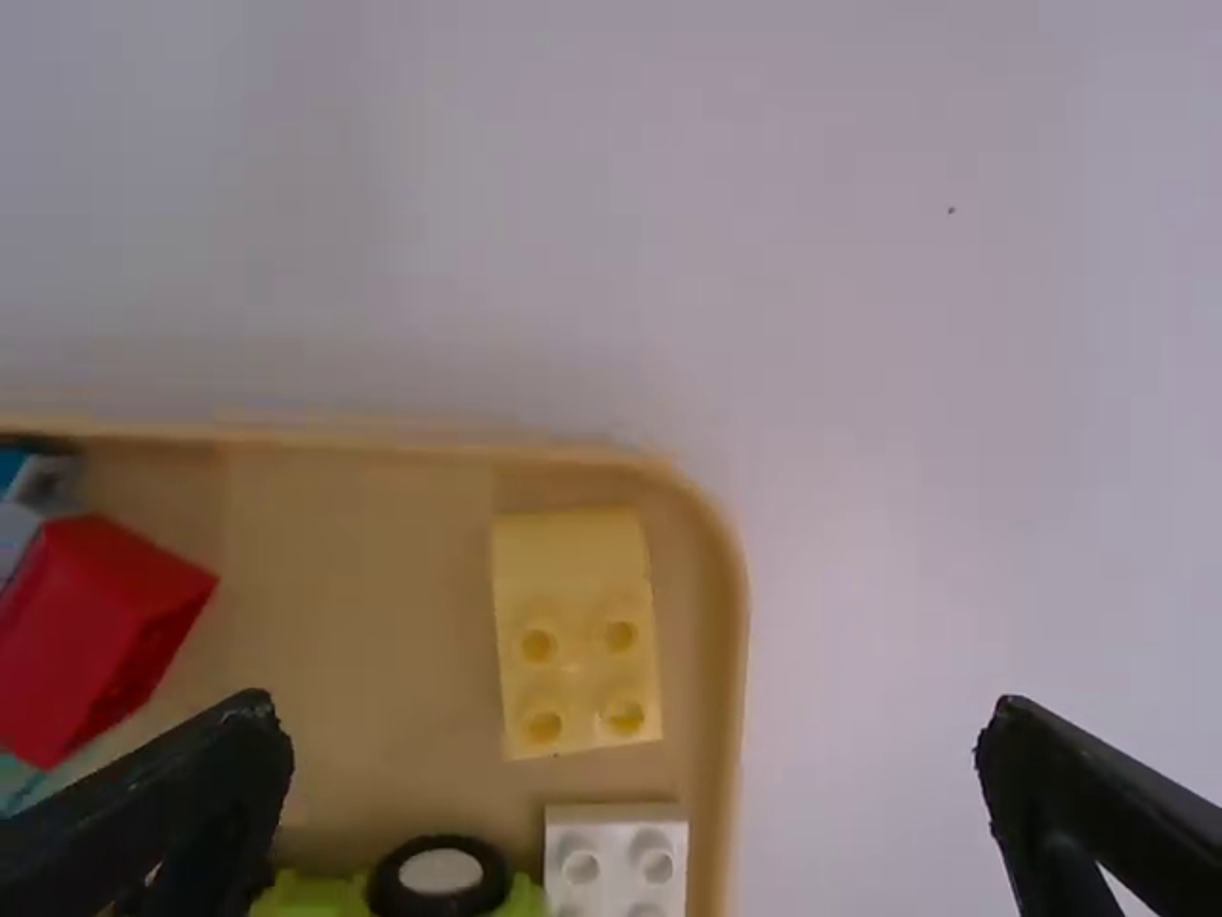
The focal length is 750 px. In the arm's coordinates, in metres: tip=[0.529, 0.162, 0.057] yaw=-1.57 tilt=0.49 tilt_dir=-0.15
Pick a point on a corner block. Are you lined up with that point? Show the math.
Corner block: at (577, 640)
Going straight down, the gripper lands at: (607, 642)
Gap right in the image ~ -0.006 m
Gap up in the image ~ 0.000 m
Image right, in the arm's axes = (cos(yaw), sin(yaw)) = (cos(-1.57), sin(-1.57)) = (0.001, -1.000)
Image up, in the arm's axes = (-sin(yaw), cos(yaw)) = (1.000, 0.001)
Move = gap right * image right + gap up * image up = -0.006 * (0.001, -1.000) + 0.000 * (1.000, 0.001) = (0.000, 0.006) m
Target = tip + move = (0.529, 0.162) + (0.000, 0.006) = (0.529, 0.168) m
Distance to move = sqrt(0.000**2 + 0.006**2) = 0.006 m
Lined up (within 0.02 m)? 0.006 < 0.02, so yes
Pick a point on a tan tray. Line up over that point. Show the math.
Tan tray: at (720, 612)
Going straight down, the gripper lands at: (607, 642)
Gap right in the image ~ 0.027 m
Gap up in the image ~ 0.003 m
Image right, in the arm's axes = (cos(yaw), sin(yaw)) = (cos(-1.57), sin(-1.57)) = (0.001, -1.000)
Image up, in the arm's axes = (-sin(yaw), cos(yaw)) = (1.000, 0.001)
Move = gap right * image right + gap up * image up = 0.027 * (0.001, -1.000) + 0.003 * (1.000, 0.001) = (0.003, -0.027) m
Target = tip + move = (0.529, 0.162) + (0.003, -0.027) = (0.532, 0.135) m
Distance to move = sqrt(0.003**2 + (-0.027)**2) = 0.027 m
Lined up before the move (within 0.02 m)? 0.027 >= 0.02, so no
